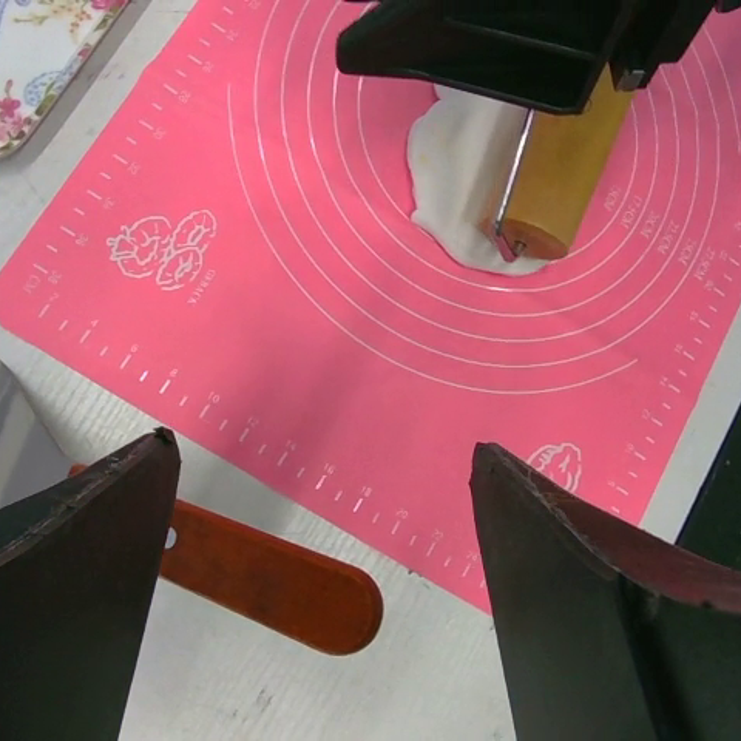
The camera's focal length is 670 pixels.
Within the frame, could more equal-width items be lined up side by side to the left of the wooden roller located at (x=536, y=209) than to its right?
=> yes
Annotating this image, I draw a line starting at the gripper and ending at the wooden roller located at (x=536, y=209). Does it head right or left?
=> right
